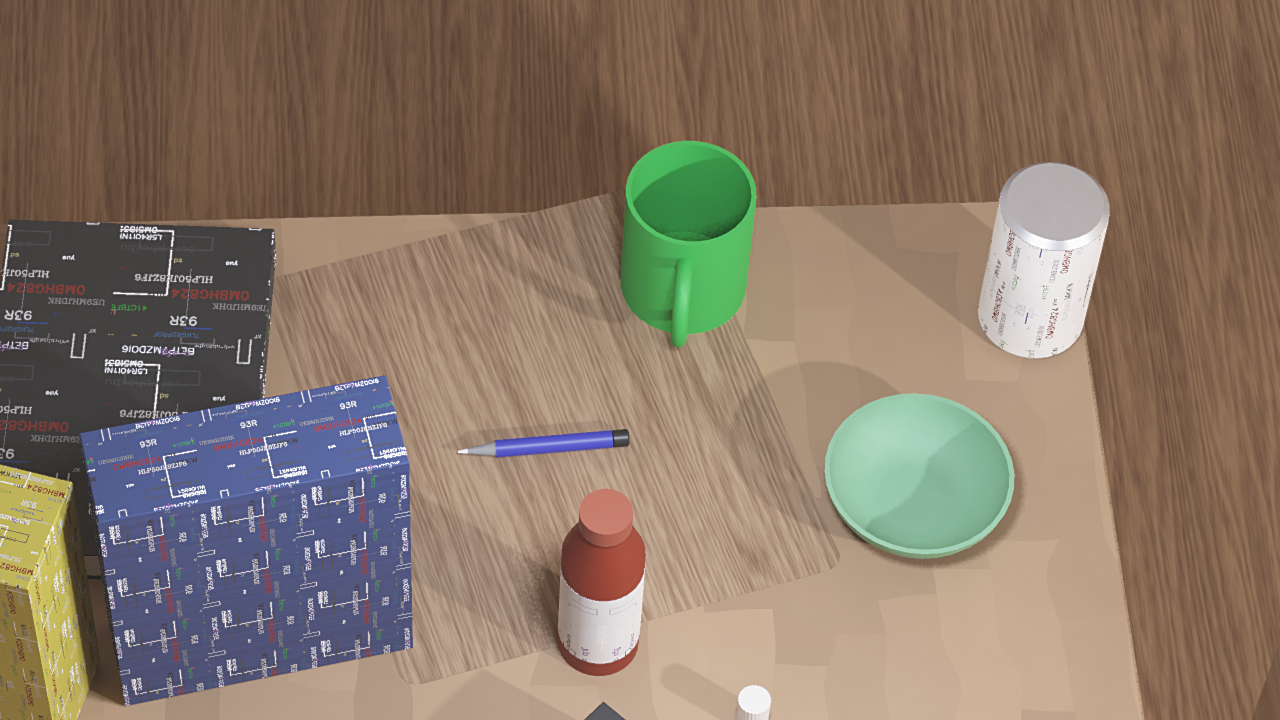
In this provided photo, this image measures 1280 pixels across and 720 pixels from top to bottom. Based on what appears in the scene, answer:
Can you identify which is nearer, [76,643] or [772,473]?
[76,643]

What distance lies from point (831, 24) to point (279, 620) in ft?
5.499

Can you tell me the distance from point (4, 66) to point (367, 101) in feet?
1.155

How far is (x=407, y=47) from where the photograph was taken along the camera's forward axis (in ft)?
11.943

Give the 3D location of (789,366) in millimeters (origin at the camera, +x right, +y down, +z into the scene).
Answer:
(92, 4, 2308)

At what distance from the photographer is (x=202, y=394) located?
7.370 ft

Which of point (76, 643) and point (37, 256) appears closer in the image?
point (76, 643)

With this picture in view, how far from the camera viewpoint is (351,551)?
207.9 cm

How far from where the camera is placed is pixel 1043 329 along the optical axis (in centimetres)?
228.8

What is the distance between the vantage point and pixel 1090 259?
224.3 cm

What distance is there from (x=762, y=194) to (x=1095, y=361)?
0.356 m

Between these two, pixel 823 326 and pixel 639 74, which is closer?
pixel 823 326

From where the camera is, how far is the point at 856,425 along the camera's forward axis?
225.4 cm

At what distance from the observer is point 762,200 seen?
3553 mm

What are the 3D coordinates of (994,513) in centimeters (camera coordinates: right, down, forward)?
(21.1, 9.1, 222.9)

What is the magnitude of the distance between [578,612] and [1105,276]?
1.487m

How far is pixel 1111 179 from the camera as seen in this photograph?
3.584 meters
